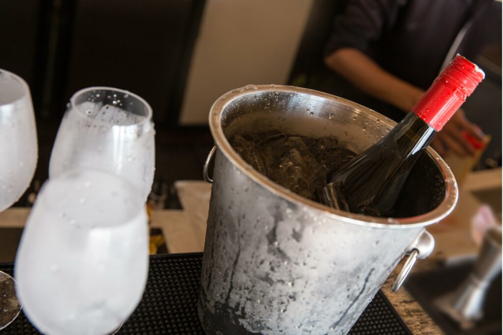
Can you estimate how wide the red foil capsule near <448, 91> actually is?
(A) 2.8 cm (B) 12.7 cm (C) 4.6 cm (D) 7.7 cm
A
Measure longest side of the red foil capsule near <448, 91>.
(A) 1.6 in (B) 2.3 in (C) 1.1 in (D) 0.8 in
B
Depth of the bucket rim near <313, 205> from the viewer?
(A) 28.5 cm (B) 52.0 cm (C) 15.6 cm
B
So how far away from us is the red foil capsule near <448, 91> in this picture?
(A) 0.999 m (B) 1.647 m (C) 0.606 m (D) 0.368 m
C
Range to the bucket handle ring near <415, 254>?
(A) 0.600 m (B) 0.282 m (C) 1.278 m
A
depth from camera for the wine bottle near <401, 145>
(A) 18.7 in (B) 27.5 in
B
